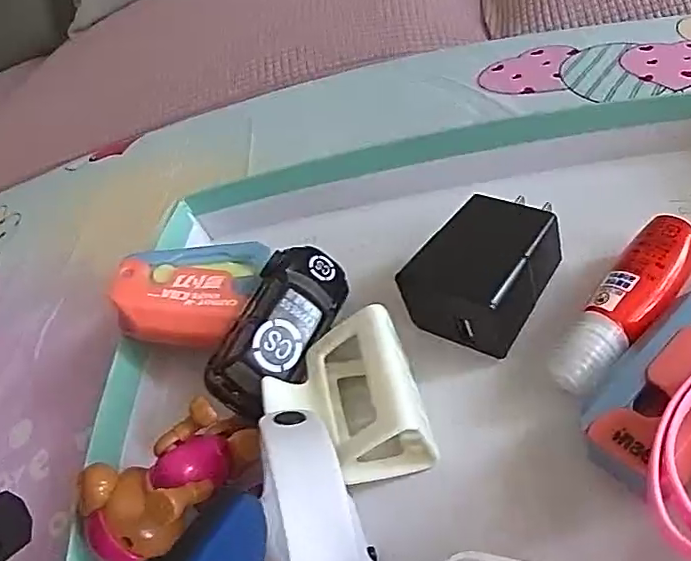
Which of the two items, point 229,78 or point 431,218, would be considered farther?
point 229,78

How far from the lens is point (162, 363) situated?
0.270m

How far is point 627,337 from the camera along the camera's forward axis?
18.1cm

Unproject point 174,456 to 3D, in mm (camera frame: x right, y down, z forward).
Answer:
(-58, 55, 191)

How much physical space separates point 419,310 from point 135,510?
123 mm

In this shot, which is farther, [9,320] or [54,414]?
[9,320]

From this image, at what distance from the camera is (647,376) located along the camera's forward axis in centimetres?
16.4

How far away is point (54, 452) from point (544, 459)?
0.233m

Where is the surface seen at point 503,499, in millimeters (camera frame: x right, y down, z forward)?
(46, 67, 176)

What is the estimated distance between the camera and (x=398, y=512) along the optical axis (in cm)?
18.7

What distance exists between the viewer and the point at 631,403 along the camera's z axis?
161mm

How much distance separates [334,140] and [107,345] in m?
0.167

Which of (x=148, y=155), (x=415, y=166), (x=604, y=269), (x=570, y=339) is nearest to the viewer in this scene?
(x=570, y=339)

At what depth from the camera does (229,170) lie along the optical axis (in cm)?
36.4

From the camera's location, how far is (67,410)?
0.290 meters

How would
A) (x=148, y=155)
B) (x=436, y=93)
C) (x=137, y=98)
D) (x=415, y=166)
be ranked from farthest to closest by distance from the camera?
(x=137, y=98) → (x=148, y=155) → (x=436, y=93) → (x=415, y=166)

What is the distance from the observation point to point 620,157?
0.252 meters

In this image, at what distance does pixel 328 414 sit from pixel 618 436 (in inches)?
3.55

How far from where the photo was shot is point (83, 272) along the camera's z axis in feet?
1.180

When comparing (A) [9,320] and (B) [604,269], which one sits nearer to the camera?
(B) [604,269]

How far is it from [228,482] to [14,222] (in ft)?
1.190

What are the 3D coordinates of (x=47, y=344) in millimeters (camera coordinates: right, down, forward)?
(-178, 33, 330)

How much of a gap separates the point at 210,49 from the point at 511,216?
1.422 feet
